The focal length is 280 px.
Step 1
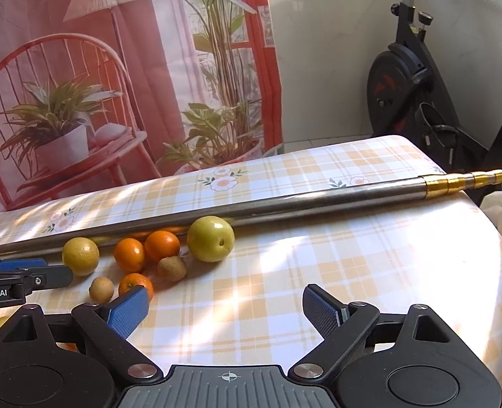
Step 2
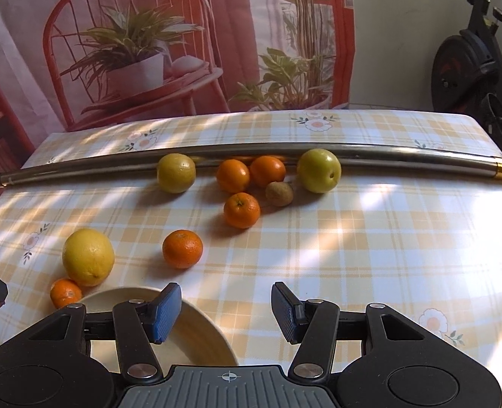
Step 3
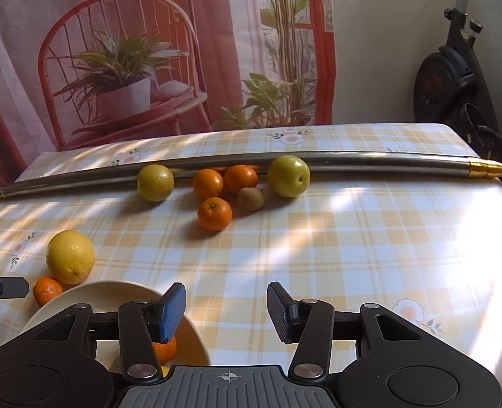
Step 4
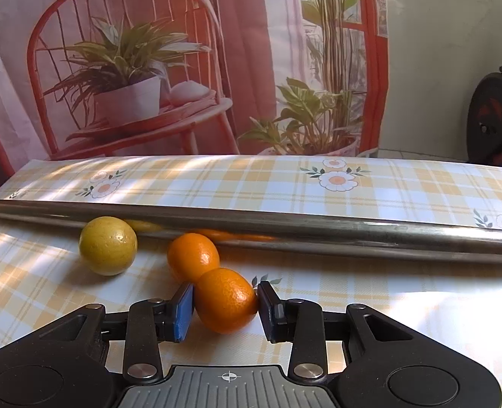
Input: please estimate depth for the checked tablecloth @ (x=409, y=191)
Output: about 25.0 cm
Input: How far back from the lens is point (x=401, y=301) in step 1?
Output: about 22.5 cm
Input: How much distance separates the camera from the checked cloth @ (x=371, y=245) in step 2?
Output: about 25.6 cm
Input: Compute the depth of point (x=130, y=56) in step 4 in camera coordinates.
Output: about 47.3 cm
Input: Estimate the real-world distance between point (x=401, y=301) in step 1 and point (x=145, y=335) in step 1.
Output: about 24.2 cm
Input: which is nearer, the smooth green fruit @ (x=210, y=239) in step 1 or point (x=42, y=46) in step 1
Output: the smooth green fruit @ (x=210, y=239) in step 1
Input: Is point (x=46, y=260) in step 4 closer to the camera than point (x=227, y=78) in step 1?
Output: yes
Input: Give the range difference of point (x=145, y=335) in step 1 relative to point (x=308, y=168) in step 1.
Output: about -17.7 cm
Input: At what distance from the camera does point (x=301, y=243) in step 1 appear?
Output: about 29.7 cm
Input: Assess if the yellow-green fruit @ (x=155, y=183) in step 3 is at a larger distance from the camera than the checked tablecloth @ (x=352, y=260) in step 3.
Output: yes
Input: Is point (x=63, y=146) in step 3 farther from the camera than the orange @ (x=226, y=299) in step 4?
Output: yes
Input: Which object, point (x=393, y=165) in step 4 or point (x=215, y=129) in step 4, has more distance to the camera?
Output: point (x=215, y=129) in step 4
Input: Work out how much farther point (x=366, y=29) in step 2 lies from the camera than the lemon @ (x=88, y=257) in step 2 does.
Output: about 81.4 cm
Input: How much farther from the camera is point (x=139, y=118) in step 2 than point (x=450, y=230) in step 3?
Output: 41.2 cm
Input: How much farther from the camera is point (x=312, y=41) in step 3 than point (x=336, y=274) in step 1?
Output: 54.6 cm
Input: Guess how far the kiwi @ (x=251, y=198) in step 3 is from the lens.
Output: about 30.4 cm
